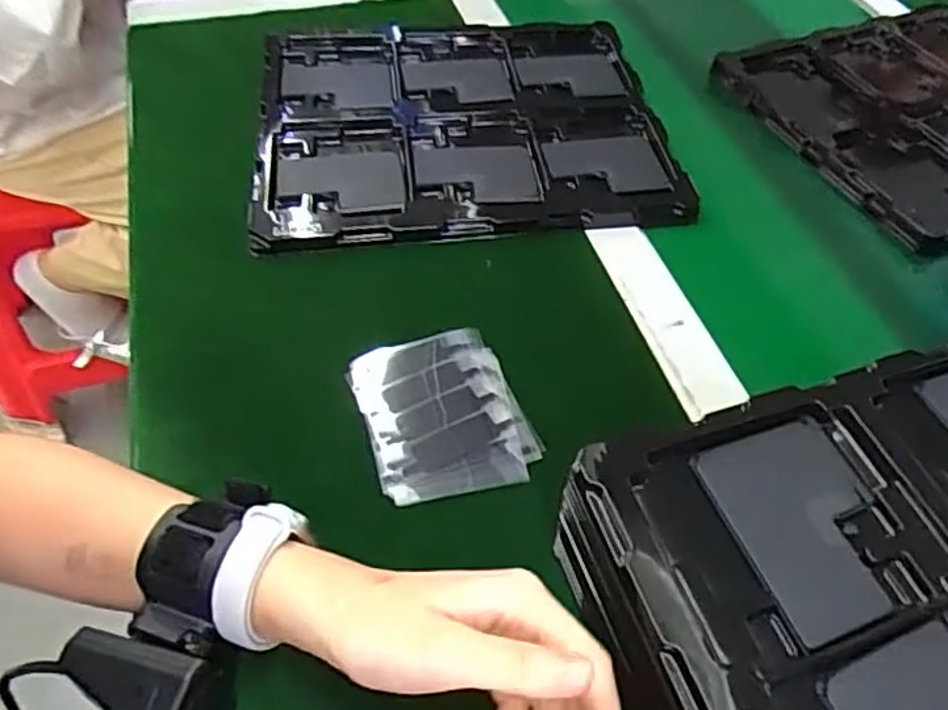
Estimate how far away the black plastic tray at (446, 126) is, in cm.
62.5
